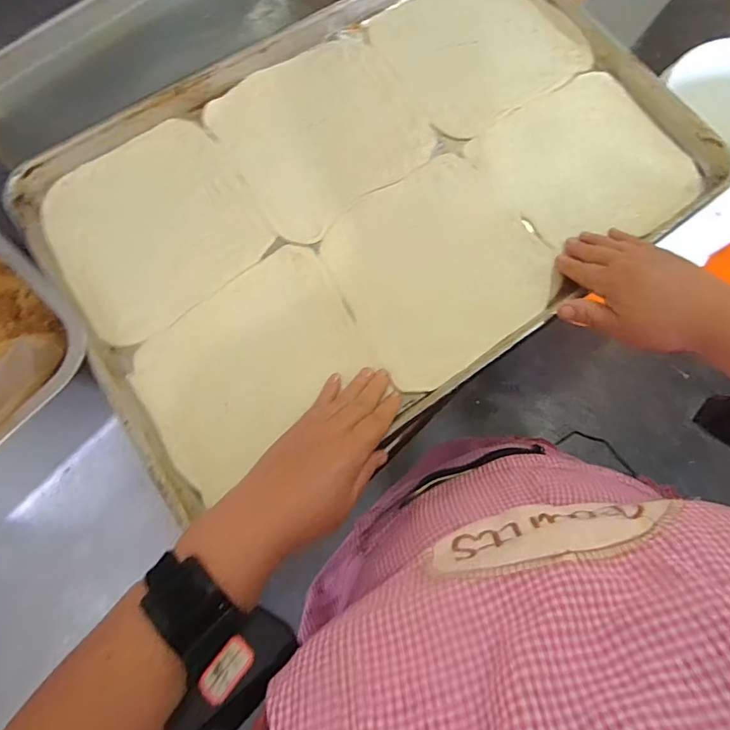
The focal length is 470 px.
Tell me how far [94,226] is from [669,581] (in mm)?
508

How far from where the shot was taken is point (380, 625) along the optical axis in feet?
0.784

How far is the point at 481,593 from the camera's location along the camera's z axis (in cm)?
22.6

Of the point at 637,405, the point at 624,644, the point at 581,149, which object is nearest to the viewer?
the point at 624,644

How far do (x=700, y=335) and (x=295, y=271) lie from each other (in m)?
0.336

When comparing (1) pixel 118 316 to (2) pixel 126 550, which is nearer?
(1) pixel 118 316

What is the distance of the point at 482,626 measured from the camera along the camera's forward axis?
0.216 metres

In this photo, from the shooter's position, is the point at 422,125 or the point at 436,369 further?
the point at 422,125

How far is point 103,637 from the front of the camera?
0.982 feet

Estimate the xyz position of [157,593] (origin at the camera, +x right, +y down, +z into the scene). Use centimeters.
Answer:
(-12.0, 13.2, 30.0)

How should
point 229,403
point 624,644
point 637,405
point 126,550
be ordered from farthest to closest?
point 637,405
point 126,550
point 229,403
point 624,644

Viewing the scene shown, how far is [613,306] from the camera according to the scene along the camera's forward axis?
1.185 ft

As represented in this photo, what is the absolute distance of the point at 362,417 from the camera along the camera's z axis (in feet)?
1.215

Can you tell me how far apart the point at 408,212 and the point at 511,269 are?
116 mm

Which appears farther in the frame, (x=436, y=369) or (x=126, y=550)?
(x=126, y=550)

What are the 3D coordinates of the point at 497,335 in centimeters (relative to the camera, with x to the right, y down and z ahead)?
(12.5, -3.0, 43.2)

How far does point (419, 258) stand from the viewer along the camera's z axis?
1.487 feet

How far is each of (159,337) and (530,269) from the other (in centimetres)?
34.6

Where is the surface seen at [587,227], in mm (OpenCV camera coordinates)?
(222, -139, 446)

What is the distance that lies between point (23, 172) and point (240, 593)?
1.420 ft

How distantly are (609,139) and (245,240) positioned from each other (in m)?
0.391

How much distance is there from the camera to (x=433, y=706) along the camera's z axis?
0.201m

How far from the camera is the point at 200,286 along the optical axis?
1.469 ft
